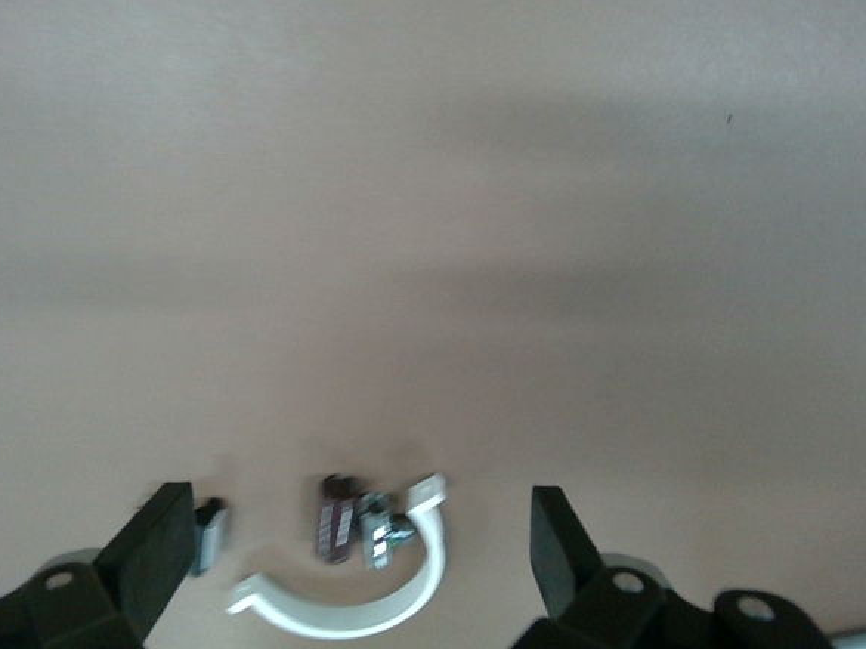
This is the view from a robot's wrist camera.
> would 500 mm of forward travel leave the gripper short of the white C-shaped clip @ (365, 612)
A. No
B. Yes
A
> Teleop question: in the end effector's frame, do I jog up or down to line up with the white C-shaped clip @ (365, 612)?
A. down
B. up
A
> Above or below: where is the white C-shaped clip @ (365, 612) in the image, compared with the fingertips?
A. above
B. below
B
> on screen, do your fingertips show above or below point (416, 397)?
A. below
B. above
A
